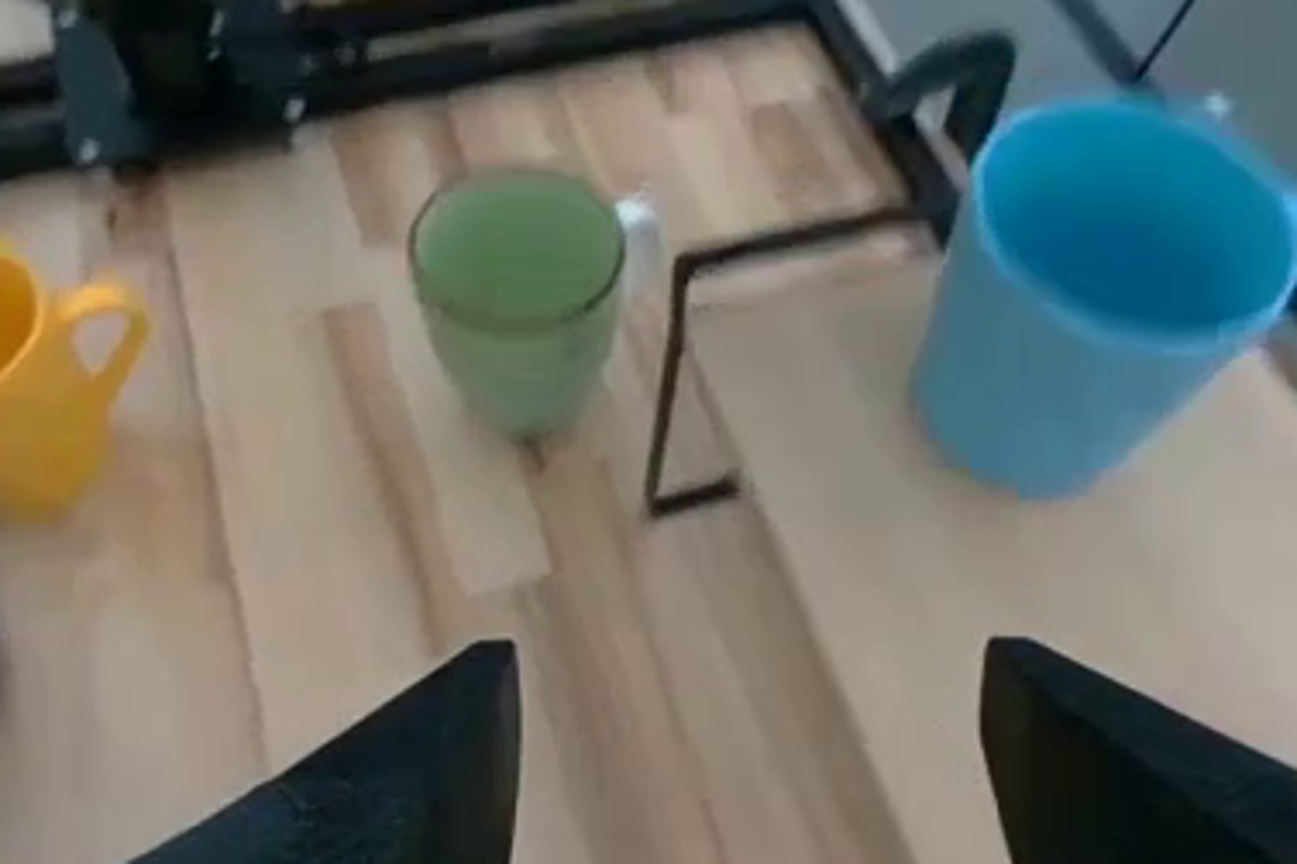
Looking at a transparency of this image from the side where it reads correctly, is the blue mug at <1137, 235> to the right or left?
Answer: right
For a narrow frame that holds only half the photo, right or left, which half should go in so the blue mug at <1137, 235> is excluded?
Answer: left
